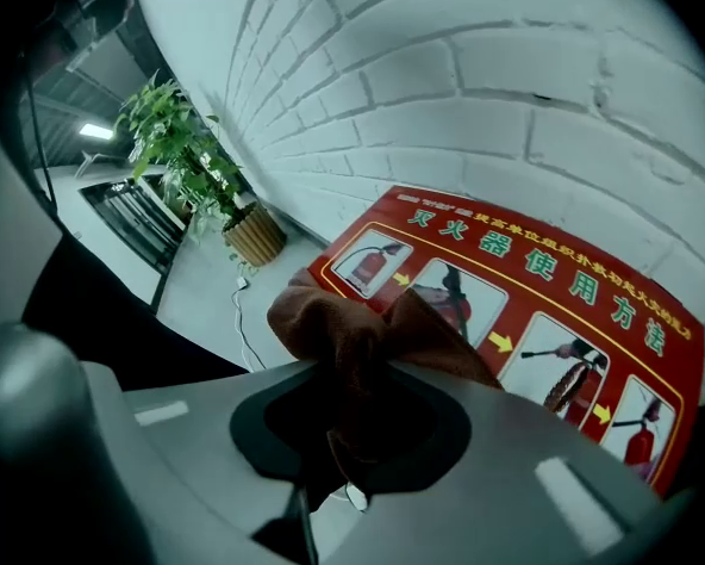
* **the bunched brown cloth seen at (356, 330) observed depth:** 9 centimeters.
